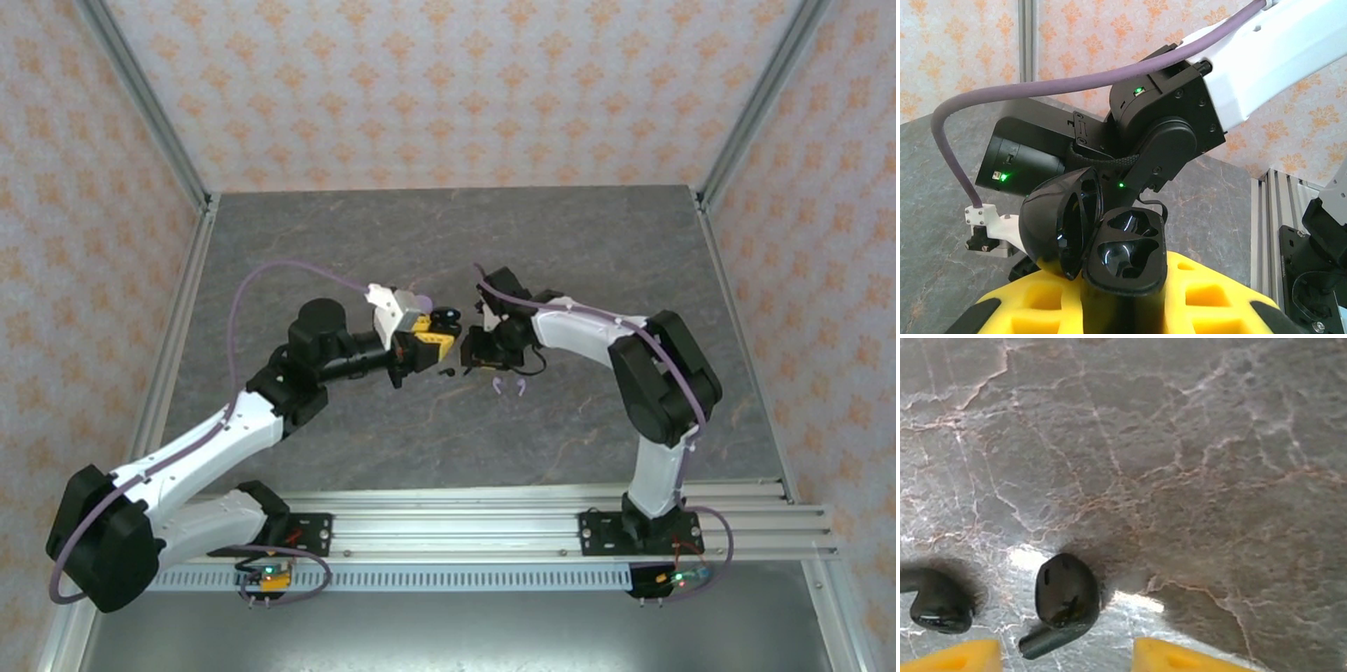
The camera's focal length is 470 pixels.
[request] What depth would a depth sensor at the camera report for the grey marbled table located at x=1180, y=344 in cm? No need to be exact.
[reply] 9 cm
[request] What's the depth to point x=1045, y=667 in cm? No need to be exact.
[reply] 12 cm
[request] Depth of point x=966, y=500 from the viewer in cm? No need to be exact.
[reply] 11 cm
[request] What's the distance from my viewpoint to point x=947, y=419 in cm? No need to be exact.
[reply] 11 cm
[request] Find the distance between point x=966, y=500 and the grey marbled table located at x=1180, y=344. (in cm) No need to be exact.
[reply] 6 cm
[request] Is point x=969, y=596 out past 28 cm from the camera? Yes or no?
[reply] no
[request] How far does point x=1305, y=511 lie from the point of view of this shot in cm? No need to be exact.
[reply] 9 cm
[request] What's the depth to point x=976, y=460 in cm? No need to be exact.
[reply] 11 cm
